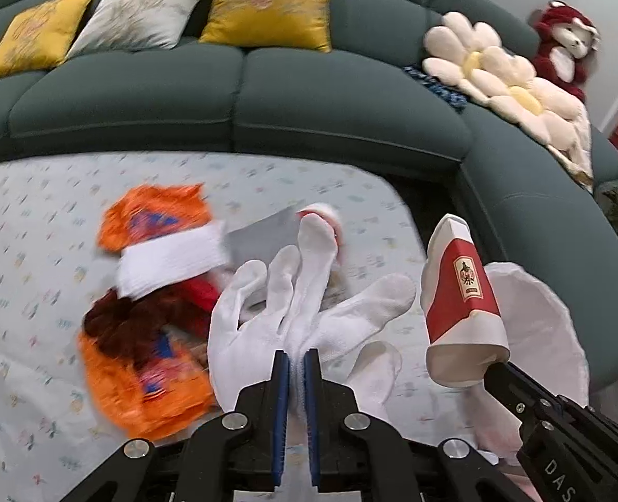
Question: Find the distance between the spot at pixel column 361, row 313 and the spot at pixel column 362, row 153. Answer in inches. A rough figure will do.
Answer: around 31 inches

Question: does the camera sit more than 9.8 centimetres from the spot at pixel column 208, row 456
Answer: no

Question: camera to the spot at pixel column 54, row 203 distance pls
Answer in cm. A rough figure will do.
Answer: around 32 centimetres

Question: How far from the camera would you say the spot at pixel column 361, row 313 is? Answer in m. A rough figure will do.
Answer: around 0.14 metres

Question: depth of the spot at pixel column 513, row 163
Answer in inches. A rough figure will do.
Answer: around 31 inches

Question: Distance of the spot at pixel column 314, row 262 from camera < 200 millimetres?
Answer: yes

